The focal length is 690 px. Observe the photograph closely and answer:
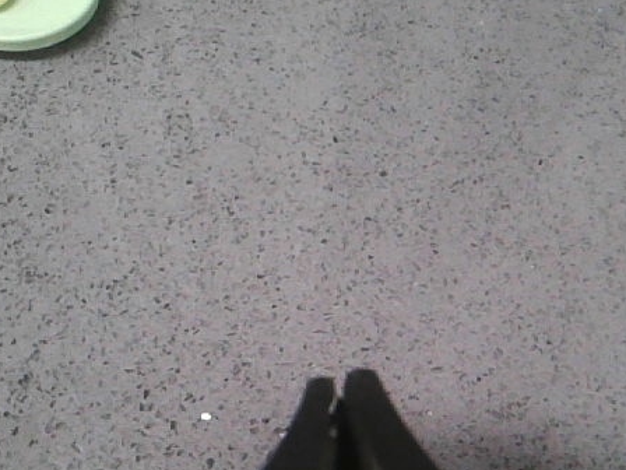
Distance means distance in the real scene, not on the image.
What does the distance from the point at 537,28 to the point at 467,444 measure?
215 millimetres

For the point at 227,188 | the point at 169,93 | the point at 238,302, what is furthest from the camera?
the point at 169,93

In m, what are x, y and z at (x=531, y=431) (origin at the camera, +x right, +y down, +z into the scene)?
(0.079, 0.071, 0.246)

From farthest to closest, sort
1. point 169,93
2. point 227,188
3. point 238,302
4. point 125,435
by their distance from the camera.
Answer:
point 169,93
point 227,188
point 238,302
point 125,435

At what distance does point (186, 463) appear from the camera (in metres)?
0.232

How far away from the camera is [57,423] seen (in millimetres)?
236

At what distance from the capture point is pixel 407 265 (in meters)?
0.275

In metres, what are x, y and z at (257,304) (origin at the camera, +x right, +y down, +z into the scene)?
(-0.021, 0.026, 0.262)

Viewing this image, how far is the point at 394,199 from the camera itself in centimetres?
29.0

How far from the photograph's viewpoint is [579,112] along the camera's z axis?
322 mm

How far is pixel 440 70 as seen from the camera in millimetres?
328

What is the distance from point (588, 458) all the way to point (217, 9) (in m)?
0.255

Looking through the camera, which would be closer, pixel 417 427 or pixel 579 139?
pixel 417 427

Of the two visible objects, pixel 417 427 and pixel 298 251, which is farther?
pixel 298 251

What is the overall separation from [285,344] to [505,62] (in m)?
0.181

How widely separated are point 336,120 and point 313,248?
66 millimetres

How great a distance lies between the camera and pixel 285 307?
10.31 inches

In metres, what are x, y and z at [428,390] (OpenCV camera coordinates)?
(0.042, 0.057, 0.250)

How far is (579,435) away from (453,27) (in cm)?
20.2

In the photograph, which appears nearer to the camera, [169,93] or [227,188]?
[227,188]

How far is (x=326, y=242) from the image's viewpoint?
0.277m

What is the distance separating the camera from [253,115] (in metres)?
0.306

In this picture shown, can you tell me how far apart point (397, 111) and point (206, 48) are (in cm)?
9.4
